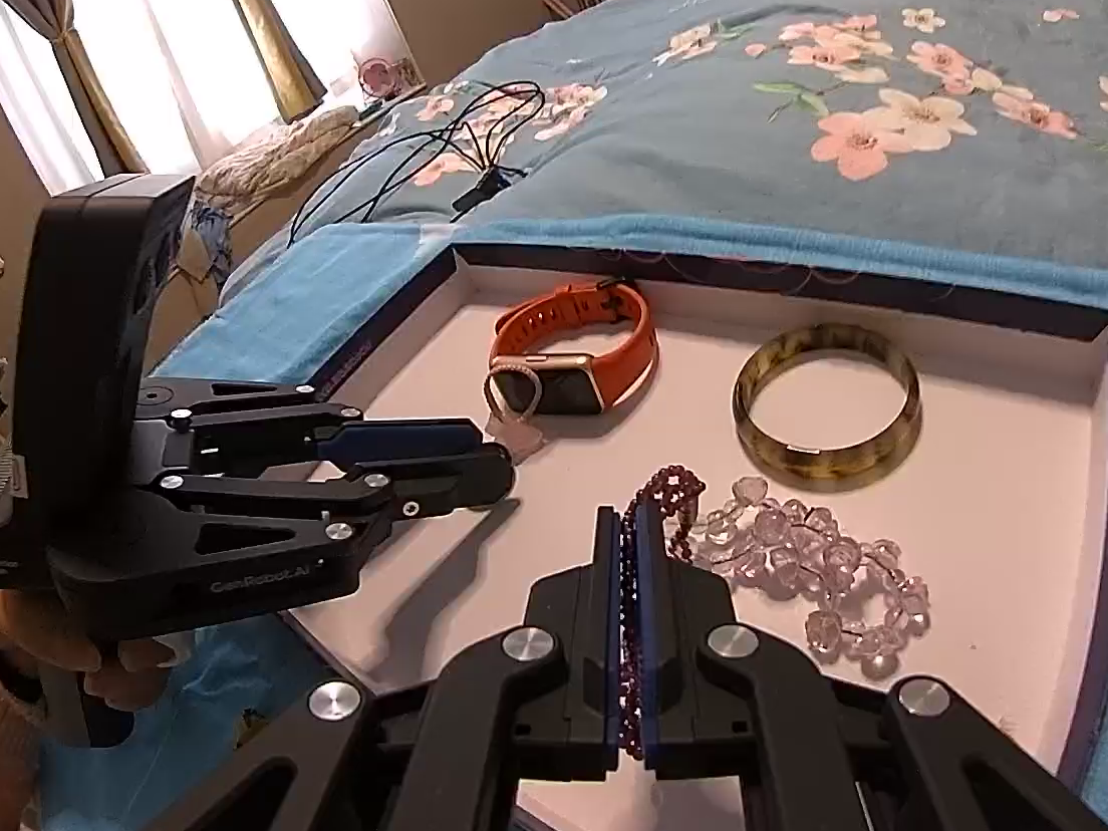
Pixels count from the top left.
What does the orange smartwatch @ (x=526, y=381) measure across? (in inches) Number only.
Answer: 2.4
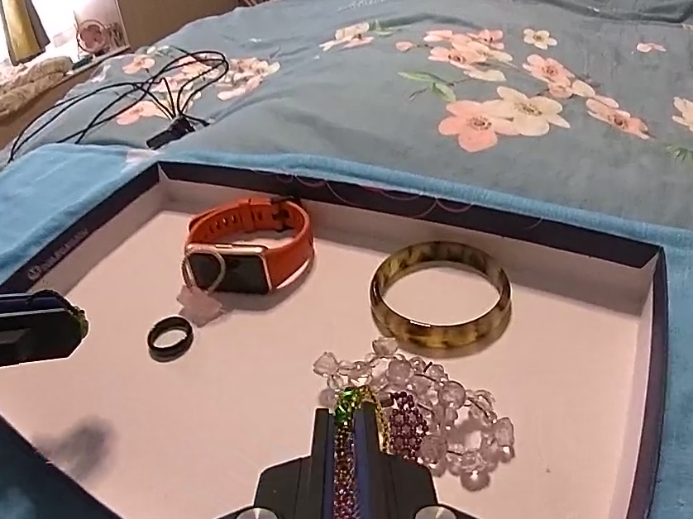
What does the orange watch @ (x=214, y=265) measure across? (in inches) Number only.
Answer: 2.4
